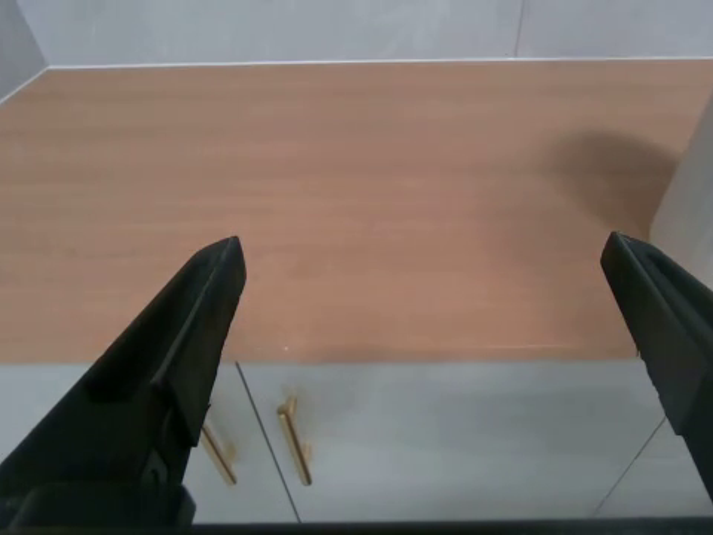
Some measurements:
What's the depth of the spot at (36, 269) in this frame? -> 472 millimetres.
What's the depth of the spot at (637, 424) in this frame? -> 475 millimetres.
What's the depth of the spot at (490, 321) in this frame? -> 385 millimetres.
